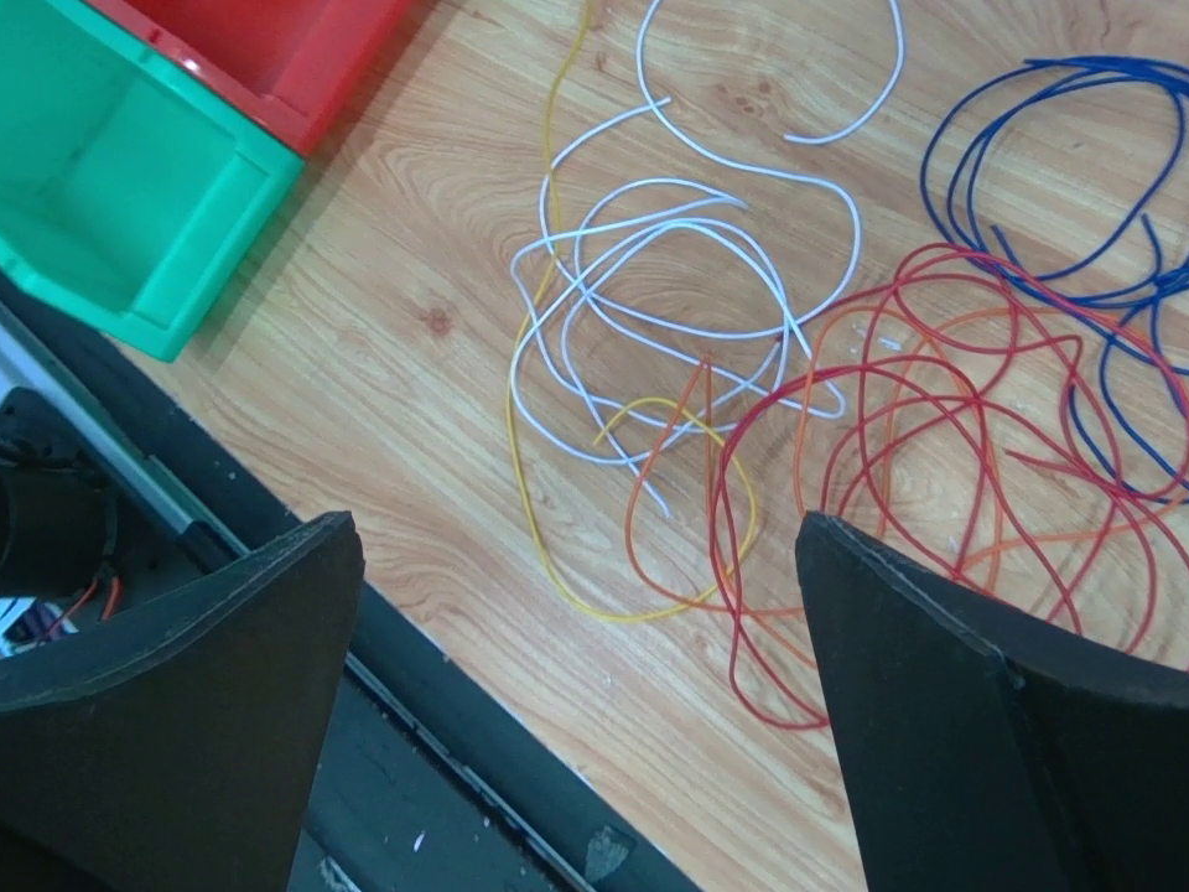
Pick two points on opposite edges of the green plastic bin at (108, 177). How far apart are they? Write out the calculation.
Actual size ~ 12.0 cm
Opposite edges: (10, 276), (161, 56)
Apparent size = sqrt((161 - 10)**2 + (276 - 56)**2) = 267 px
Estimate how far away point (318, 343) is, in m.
0.396
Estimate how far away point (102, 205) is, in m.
0.457
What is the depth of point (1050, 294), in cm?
29.1
